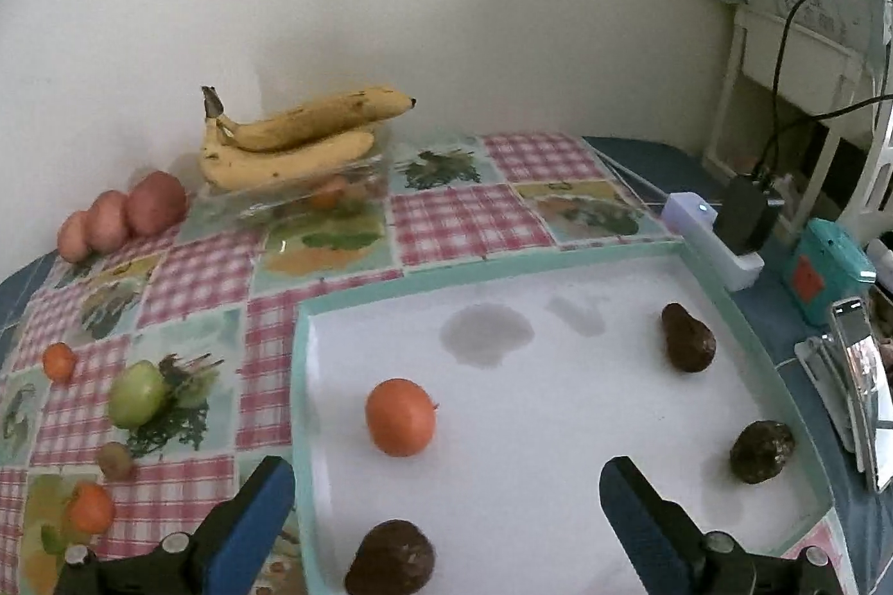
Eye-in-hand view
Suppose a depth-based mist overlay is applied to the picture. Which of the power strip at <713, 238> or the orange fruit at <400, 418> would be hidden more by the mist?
the power strip

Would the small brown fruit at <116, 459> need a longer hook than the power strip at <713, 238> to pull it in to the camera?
no

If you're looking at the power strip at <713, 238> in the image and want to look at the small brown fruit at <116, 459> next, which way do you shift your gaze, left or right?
left

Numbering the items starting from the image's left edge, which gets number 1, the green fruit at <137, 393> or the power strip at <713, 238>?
the green fruit

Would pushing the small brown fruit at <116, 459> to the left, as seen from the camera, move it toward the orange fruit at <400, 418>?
no

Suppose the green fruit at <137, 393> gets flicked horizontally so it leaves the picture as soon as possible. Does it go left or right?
left

